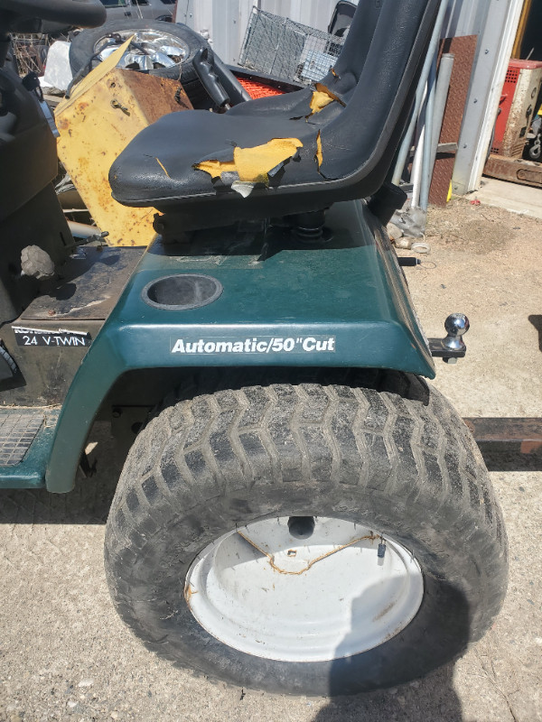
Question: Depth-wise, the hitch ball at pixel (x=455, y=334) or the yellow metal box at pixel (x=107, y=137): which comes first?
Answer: The hitch ball, I think.

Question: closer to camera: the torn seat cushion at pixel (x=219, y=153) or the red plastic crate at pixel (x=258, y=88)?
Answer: The torn seat cushion is in front.

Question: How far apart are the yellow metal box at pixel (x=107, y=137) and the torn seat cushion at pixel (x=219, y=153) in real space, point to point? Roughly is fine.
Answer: Roughly 0.8 metres.

